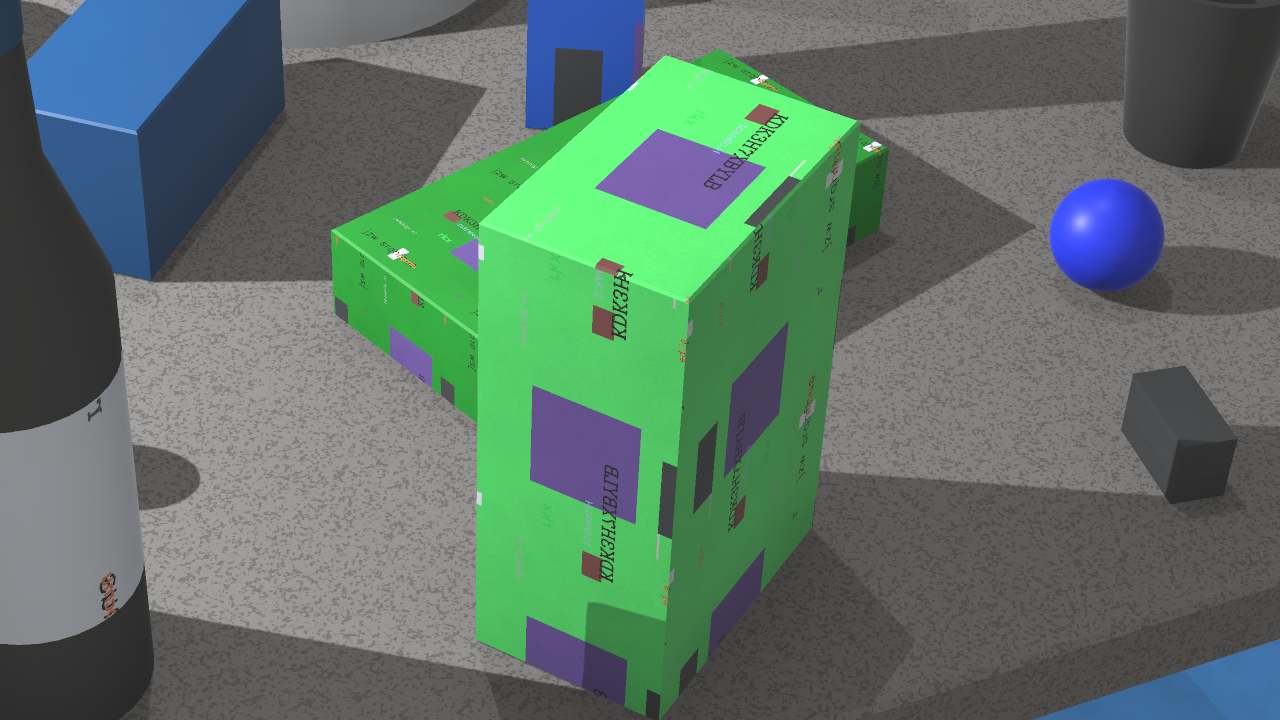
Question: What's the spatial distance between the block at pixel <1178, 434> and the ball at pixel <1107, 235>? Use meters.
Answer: About 0.097 m.

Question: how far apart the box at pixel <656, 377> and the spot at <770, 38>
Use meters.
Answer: About 0.397 m.

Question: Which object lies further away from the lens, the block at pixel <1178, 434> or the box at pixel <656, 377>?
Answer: The block.

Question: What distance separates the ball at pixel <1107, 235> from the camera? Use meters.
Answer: About 0.873 m.

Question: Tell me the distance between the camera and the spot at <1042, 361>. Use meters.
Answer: About 0.868 m.

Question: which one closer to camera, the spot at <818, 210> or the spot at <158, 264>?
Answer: The spot at <818, 210>.

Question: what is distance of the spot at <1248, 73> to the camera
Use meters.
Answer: About 0.933 m.

